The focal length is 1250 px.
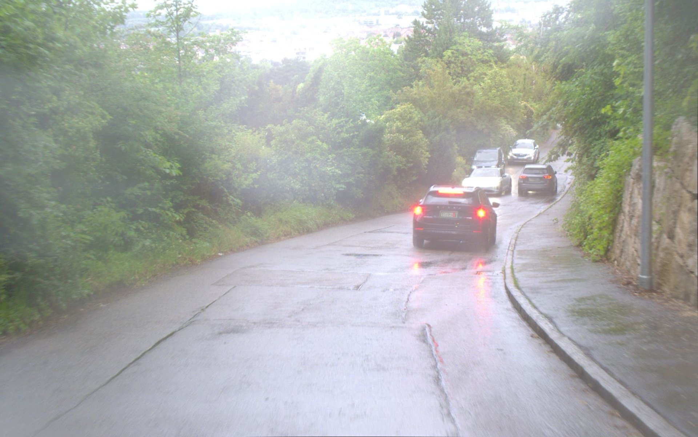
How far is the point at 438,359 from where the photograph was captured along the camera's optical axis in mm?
11288

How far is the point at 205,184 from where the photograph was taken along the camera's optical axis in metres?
24.8

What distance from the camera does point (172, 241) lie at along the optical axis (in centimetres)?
2258

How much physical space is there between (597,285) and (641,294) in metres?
1.74

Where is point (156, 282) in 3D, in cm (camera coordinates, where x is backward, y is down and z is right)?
(-1918, 105, -293)

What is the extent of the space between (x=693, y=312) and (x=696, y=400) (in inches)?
204

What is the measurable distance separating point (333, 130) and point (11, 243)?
27.1 m

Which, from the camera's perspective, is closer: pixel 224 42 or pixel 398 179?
pixel 224 42

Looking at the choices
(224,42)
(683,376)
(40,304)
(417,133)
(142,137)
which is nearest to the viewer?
(683,376)

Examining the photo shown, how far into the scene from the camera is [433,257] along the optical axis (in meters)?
25.9

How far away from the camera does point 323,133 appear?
3504 cm

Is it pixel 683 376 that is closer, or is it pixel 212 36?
pixel 683 376

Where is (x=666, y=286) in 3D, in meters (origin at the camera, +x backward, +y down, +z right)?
(-15.09, 0.86, 3.88)

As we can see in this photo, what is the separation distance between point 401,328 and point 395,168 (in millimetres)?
28892

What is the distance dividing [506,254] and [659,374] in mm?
18643

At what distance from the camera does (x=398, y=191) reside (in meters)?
47.3

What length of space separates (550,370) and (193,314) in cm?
586

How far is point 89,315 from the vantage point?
1494 centimetres

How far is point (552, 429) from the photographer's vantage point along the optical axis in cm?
800

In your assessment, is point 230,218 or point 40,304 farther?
point 230,218

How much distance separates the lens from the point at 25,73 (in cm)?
1273

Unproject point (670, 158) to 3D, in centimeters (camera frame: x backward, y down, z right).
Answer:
(-1799, -80, 467)

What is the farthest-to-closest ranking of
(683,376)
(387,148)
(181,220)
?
1. (387,148)
2. (181,220)
3. (683,376)
